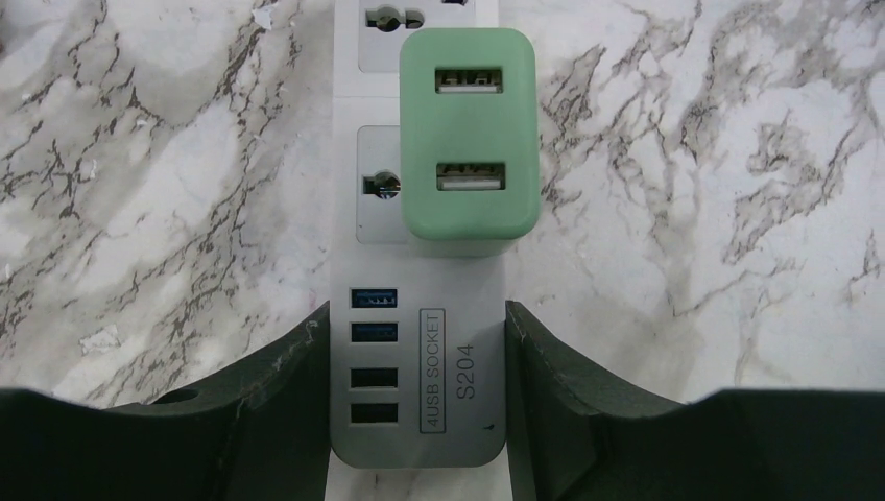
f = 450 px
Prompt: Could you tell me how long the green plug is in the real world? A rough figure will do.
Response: 47mm

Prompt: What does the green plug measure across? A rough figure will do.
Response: 29mm

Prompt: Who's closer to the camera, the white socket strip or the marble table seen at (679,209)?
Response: The white socket strip

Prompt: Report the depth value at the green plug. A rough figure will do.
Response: 94mm

